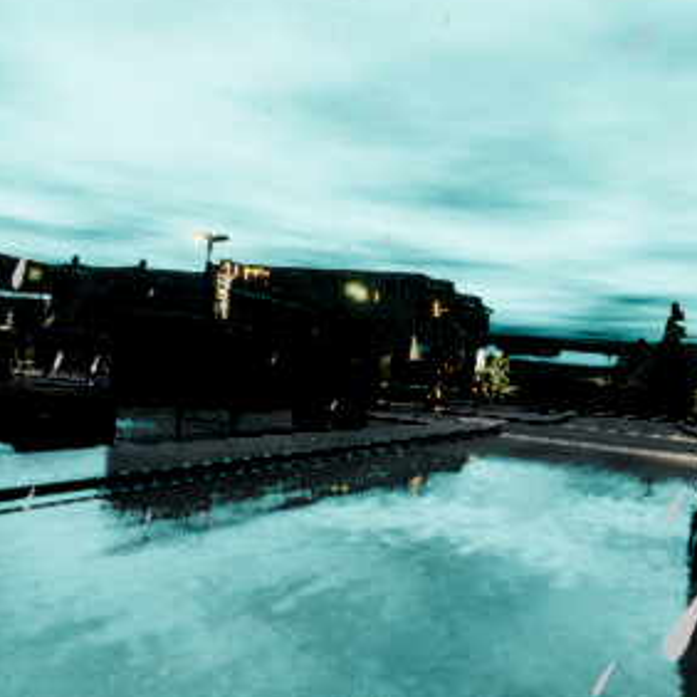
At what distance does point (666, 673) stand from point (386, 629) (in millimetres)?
2722

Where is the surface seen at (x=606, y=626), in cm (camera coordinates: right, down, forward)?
(292, 319, 863)

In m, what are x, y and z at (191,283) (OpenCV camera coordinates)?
(-15.67, -5.92, 80.19)

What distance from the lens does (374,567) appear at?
10.4 meters

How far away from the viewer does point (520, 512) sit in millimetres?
16278

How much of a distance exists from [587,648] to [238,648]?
11.7 feet

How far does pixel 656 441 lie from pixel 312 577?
48.9 meters

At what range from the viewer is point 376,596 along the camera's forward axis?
8.94 metres

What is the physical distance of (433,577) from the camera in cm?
1013

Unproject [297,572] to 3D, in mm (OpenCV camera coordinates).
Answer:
(-643, 2877, 9721)

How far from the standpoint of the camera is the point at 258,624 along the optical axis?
757 centimetres

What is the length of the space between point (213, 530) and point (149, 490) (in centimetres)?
337

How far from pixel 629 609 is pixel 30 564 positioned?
283 inches

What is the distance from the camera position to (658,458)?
121ft

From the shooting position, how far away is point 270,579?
925 centimetres

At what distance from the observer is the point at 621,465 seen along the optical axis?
3054 centimetres

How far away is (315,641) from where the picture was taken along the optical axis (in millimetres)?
7229
